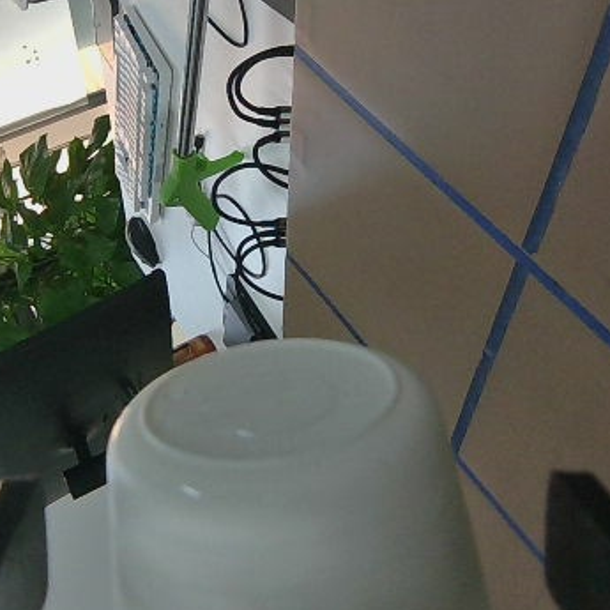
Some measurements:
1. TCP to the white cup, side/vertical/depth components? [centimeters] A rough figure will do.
left: 0 cm; up: 2 cm; back: 3 cm
